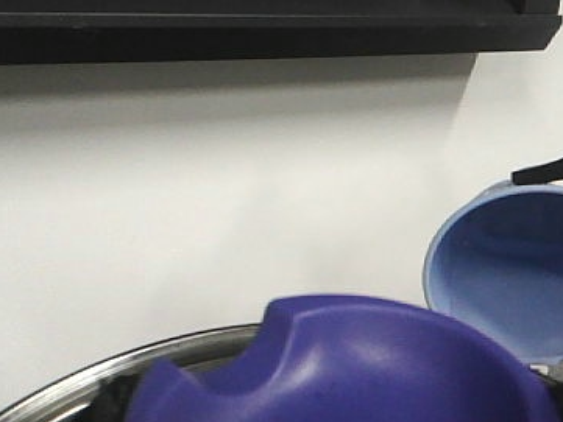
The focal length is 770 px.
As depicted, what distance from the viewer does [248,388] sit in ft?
0.348

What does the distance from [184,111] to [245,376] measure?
0.366 m

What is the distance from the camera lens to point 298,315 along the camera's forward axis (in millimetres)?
114

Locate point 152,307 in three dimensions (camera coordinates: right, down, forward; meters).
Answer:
(-0.080, 0.060, 0.486)

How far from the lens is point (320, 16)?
16.18 inches

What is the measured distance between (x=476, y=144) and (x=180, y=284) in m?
0.252

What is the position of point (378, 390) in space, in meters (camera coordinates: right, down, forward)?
(0.014, 0.025, 0.108)

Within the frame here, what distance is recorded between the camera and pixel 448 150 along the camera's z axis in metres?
0.570

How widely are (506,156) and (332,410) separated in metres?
0.528

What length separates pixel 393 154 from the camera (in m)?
0.546

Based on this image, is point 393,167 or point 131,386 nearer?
point 131,386

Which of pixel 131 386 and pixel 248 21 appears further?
pixel 248 21

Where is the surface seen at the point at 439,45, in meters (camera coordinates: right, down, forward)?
(0.096, -0.101, 0.464)

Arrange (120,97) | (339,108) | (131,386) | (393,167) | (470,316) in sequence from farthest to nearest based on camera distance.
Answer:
(393,167) > (339,108) > (120,97) > (470,316) > (131,386)

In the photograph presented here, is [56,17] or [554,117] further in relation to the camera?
[554,117]

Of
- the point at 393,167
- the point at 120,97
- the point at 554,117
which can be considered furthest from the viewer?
the point at 554,117

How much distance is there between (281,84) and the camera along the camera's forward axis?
0.488 meters

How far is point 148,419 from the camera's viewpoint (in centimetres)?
9.6

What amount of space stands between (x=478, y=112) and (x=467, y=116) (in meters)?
0.011

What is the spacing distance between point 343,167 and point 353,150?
1.4cm

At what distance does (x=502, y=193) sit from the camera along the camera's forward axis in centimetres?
31.1

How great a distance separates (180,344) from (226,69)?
0.963ft

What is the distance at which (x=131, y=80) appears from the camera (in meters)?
0.441
